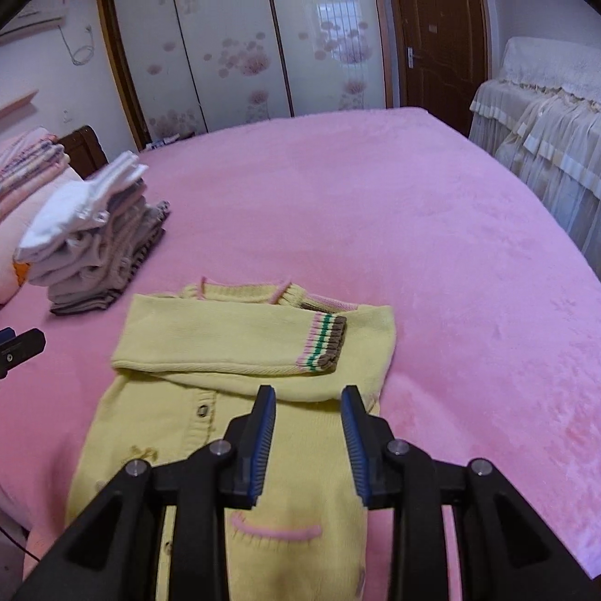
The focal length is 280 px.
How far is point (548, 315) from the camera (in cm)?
25.9
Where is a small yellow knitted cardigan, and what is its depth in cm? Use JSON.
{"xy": [191, 364], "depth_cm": 27.4}
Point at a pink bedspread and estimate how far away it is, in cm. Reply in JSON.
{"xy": [515, 366], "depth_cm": 23.4}
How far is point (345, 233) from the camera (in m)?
0.406
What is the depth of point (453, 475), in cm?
6.6
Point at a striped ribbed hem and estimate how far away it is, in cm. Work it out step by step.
Location: (322, 347)
Opposite edges: (307, 339), (340, 349)
Apparent span = √((340 - 307)² + (349 - 339)²) = 34 px
True span ≈ 3.5 cm
Distance = focal length × true span / apparent span = 280 × 3.5 / 34 = 28.8 cm
